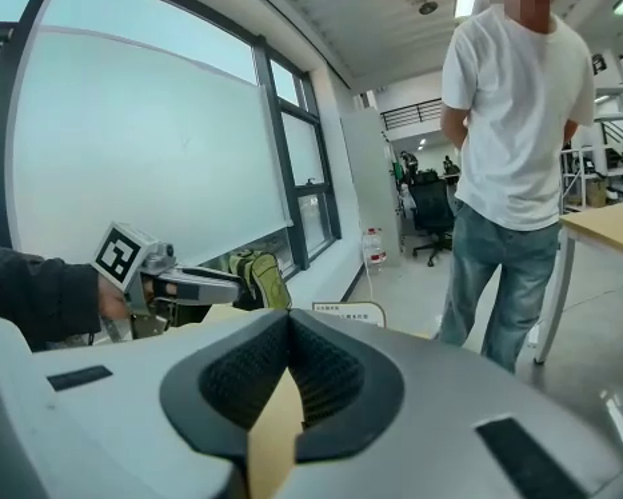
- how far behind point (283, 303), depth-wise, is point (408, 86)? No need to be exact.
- Point (408, 86) is farther by 434 centimetres.
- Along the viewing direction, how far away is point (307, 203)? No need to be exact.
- The camera is 207 centimetres from point (307, 203).
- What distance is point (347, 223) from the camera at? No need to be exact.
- Close to 235 centimetres.
